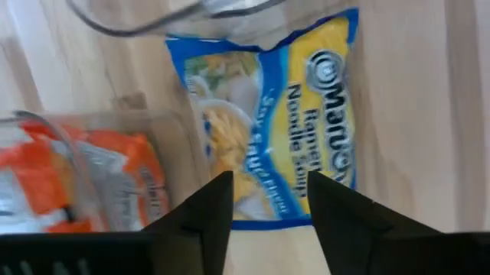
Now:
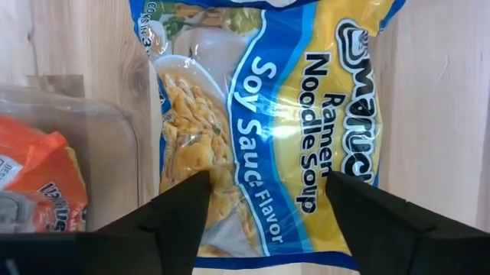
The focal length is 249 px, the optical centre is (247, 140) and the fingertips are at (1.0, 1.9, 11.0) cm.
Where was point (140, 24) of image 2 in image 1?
[186, 78]
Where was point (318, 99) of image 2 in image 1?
[300, 116]
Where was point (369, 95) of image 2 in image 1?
[339, 107]
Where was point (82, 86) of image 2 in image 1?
[145, 101]
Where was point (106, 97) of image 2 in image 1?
[162, 105]
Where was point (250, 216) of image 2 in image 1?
[263, 194]
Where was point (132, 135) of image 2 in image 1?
[184, 129]
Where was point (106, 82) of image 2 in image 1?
[159, 95]
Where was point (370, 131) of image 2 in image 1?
[345, 133]
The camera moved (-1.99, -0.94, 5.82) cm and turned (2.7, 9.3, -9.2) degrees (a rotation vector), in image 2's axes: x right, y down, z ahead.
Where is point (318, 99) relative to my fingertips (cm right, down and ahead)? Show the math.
In image 1: (300, 116)
Lens distortion: small
Without the rotation = (300, 116) rotated by (-2.7, -9.3, 9.2) degrees = (261, 134)
Shift in x = 261 - 318 = -57 px
Pixels from centre = 261 - 247 = 14 px
Depth = (focal length * move right - pixels from centre * move ahead) / shift = (249 * (-1.99) - 14 * 5.82) / (-57) = (-495.51 - 81.48) / (-57) = -576.99 / (-57) = 10.1 cm
Right of the camera = (x - centre x) * depth / focal length = (318 - 247) * 10.1 / 249 = 2.9 cm
Down from the camera = (y - centre y) * depth / focal length = (99 - 140) * 10.1 / 249 = -1.7 cm
From the fingertips = (right, down, depth) - fingertips = (2.9, -1.7, 10.1) - (1.0, 1.9, 11.0) = (1.9, -3.6, -0.9) cm
Between the fingers? no
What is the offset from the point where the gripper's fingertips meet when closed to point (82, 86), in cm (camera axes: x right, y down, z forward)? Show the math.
In image 1: (145, 101)
Lens distortion: small
Without the rotation = (145, 101) rotated by (-2.7, -9.3, 9.2) degrees = (103, 90)
Shift in x = 103 - 82 = 21 px
Pixels from centre = 103 - 247 = -144 px
Depth = (focal length * move right - pixels from centre * move ahead) / shift = (249 * (-1.99) - (-144) * 5.82) / 21 = (-495.51 - (-838.08)) / 21 = 342.57 / 21 = 16.3 cm
Right of the camera ≈ -11.0 cm
Down from the camera ≈ -3.6 cm
From the fingertips = (right, down, depth) - fingertips = (-11.0, -3.6, 16.3) - (1.0, 1.9, 11.0) = (-12.0, -5.5, 5.3) cm
Between the fingers? no
